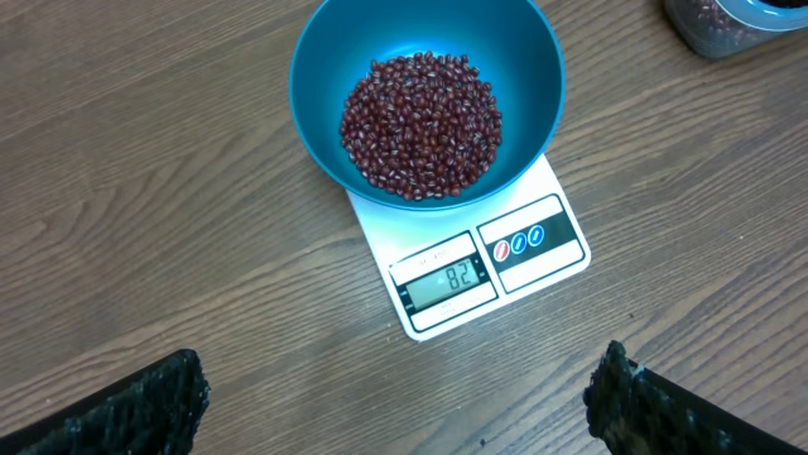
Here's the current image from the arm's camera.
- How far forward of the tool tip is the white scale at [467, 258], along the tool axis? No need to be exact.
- The white scale at [467, 258] is 20 cm ahead.
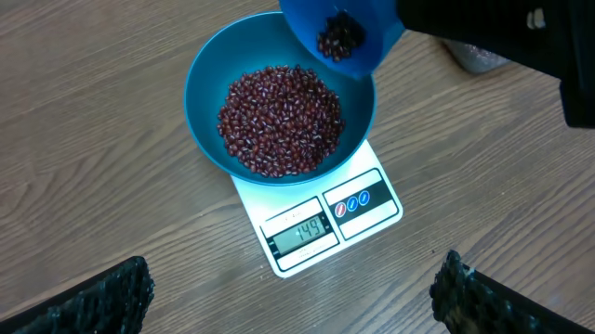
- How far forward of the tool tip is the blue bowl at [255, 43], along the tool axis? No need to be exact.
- The blue bowl at [255, 43] is 26 cm ahead.
